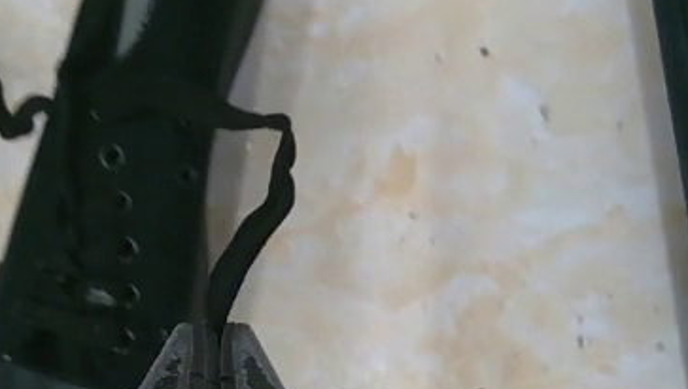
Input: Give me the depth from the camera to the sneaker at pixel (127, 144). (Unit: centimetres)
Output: 28.6 cm
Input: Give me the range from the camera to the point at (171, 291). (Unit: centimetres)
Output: 29.0 cm
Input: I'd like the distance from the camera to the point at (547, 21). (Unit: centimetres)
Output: 31.7 cm
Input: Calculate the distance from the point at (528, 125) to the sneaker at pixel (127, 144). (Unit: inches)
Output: 5.8 in
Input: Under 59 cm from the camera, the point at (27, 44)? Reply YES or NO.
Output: YES
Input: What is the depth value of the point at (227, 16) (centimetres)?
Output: 30.4 cm
